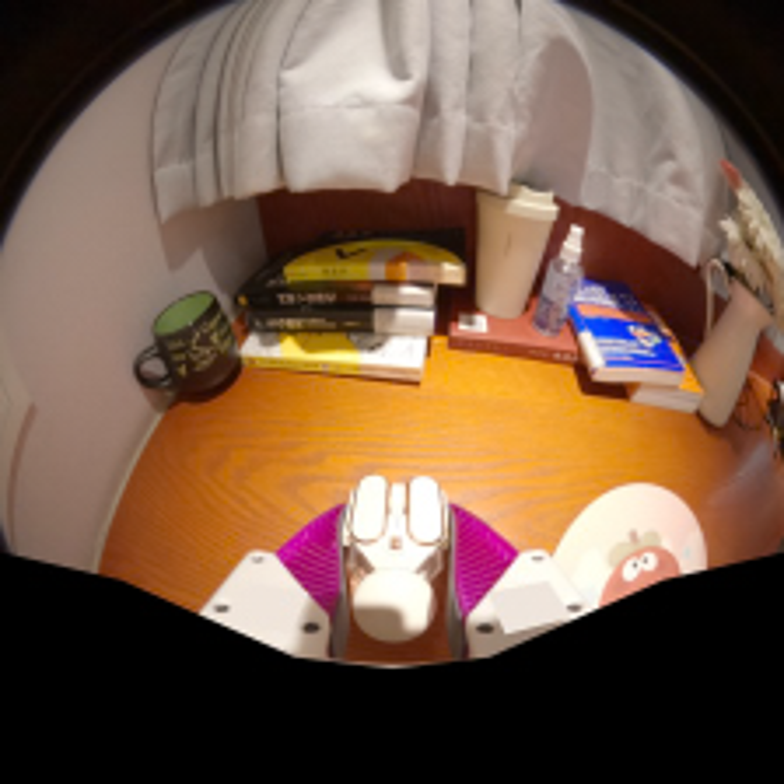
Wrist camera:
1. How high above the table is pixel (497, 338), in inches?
0.9 inches.
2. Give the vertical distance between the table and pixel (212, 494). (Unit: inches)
0.0 inches.
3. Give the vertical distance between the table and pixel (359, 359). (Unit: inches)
0.9 inches.
